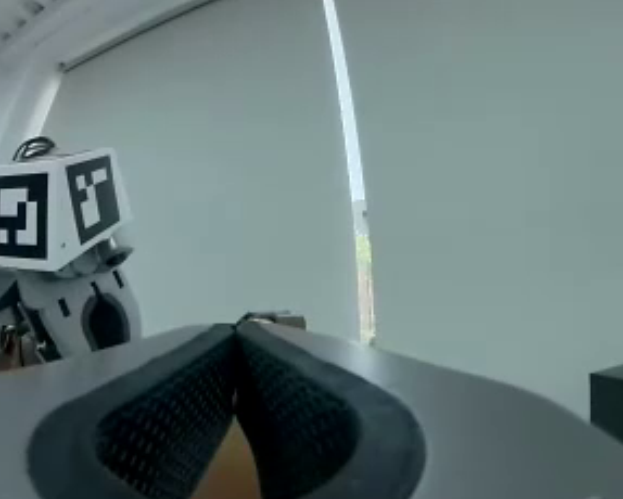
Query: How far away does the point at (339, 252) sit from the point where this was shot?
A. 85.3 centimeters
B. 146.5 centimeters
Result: A
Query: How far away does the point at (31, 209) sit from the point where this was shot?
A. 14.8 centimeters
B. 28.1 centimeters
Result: A
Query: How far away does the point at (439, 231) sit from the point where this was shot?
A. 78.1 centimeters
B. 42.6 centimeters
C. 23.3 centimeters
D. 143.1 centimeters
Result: A
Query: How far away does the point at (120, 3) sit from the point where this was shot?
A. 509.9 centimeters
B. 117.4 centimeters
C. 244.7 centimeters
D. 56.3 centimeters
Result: B
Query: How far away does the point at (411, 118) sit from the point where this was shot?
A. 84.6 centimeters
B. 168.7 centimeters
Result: A
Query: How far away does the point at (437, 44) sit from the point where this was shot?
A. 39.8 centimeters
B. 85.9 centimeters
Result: B
